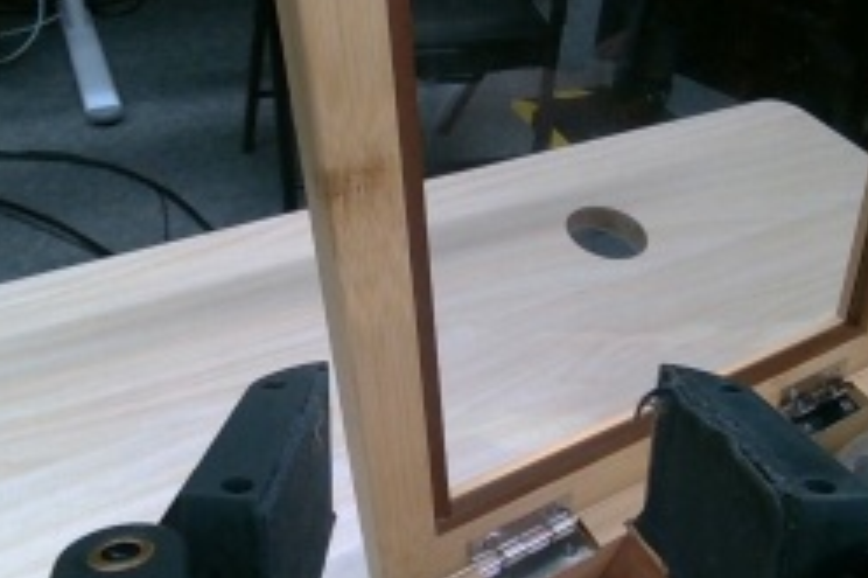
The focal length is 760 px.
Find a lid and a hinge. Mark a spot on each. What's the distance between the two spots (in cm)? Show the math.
Lid: at (488, 383), depth: about 20.9 cm
Hinge: at (540, 541), depth: about 23.1 cm
Difference in the image plane: about 5.1 cm
Depth difference = 23.1 - 20.9 = 2.2 cm
Distance = sqrt(difference in the image plane^2 + depth difference^2) = sqrt(5.1^2 + 2.2^2) = 5.6 cm
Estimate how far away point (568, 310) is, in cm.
21.6
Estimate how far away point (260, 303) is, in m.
0.388
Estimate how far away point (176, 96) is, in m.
1.634
